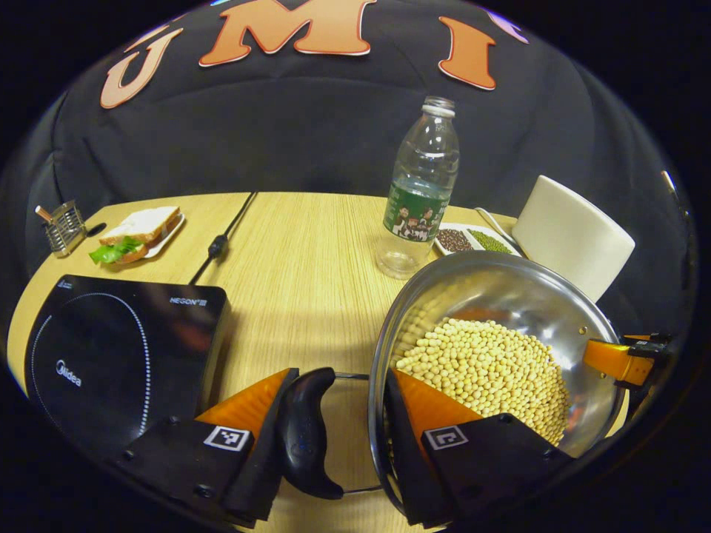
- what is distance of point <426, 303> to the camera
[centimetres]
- Approximately 18.0cm.
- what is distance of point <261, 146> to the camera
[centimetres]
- Approximately 36.4cm.
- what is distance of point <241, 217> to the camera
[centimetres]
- Approximately 35.8cm.
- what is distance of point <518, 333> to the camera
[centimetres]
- Approximately 19.8cm.
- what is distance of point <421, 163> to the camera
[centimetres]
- Approximately 19.7cm.
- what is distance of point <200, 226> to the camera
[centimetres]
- Approximately 32.4cm.
